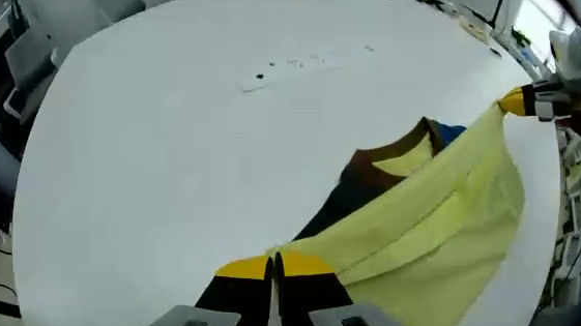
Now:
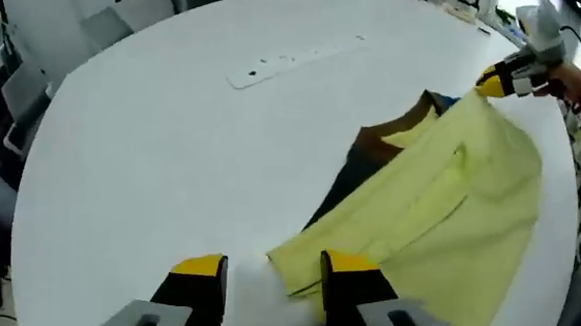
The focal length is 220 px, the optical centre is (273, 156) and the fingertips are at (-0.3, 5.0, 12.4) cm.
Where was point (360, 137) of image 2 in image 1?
[354, 159]
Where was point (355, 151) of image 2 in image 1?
[348, 173]
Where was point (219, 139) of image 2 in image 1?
[222, 142]
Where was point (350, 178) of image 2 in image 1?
[342, 199]
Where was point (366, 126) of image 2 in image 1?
[361, 149]
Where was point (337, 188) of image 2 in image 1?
[326, 206]
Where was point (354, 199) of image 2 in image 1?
[348, 223]
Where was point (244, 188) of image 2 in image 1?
[242, 194]
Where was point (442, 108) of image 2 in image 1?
[437, 136]
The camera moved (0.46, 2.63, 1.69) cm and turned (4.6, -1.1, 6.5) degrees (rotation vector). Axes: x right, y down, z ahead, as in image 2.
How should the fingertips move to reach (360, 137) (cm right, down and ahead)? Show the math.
In image 1: (354, 159)
Lens distortion: small
Without the rotation = (354, 159) rotated by (-4.6, 1.1, -6.5) degrees = (360, 167)
Disparity in y = 167 - 137 = 30 px
Pixels from centre = 167 - 156 = 11 px
Depth = (focal length × move down - pixels from centre × move ahead) / disparity = (220 × 2.63 - 11 × 1.69) / 30 = (578.6 - 18.59) / 30 = 560.01 / 30 = 18.7 cm
Right of the camera ≈ 7.9 cm
Down from the camera ≈ -1.7 cm
Offset = (right, down, depth) - fingertips = (7.9, -1.7, 18.7) - (-0.3, 5.0, 12.4) = (8.2, -6.7, 6.3) cm
Would the fingertips close on that exact spot? no
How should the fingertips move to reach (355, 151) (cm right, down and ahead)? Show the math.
In image 1: (348, 173)
Lens distortion: small
Without the rotation = (348, 173) rotated by (-4.6, 1.1, -6.5) degrees = (356, 182)
Disparity in y = 182 - 151 = 31 px
Pixels from centre = 182 - 156 = 26 px
Depth = (focal length × move down - pixels from centre × move ahead) / disparity = (220 × 2.63 - 26 × 1.69) / 31 = (578.6 - 43.94) / 31 = 534.66 / 31 = 17.2 cm
Right of the camera ≈ 6.8 cm
Down from the camera ≈ -0.4 cm
Offset = (right, down, depth) - fingertips = (6.8, -0.4, 17.2) - (-0.3, 5.0, 12.4) = (7.1, -5.4, 4.8) cm
Would the fingertips close on that exact spot? no
